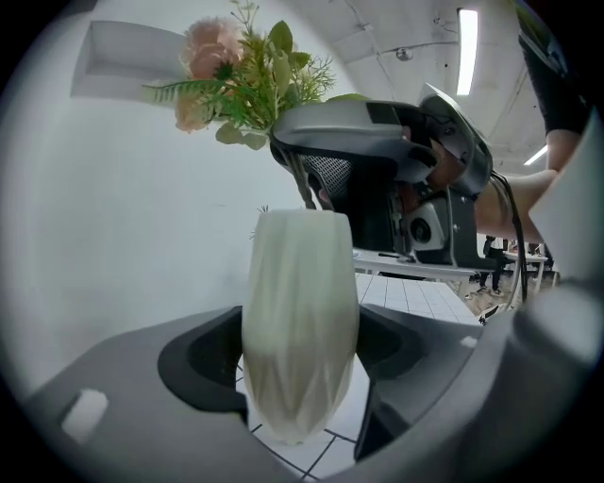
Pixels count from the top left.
<question>how far is it the faceted white vase at (x=300, y=330) to the surface at (x=273, y=216)
[inches]</question>
<answer>2.1 in.</answer>
<question>How far away from the viewer does the faceted white vase at (x=300, y=330) sit, in inches?</question>
<answer>2.3 in.</answer>
<question>What depth does the camera see the surface at (x=209, y=239) at, in inches?</question>
<answer>15.5 in.</answer>
<question>What's the camera depth reading for the surface at (x=340, y=257), in inches?</question>
<answer>2.5 in.</answer>
<question>Let me know the depth of the surface at (x=319, y=134). [inches]</question>
<answer>2.7 in.</answer>
<question>What's the depth to the surface at (x=363, y=144), in inches?</question>
<answer>2.8 in.</answer>
<question>How far does the camera sit from the surface at (x=257, y=205), in inches?</question>
<answer>20.6 in.</answer>
<question>Is distance camera to the surface at (x=342, y=247) smaller than 5 in? Yes or no?</question>
<answer>Yes.</answer>
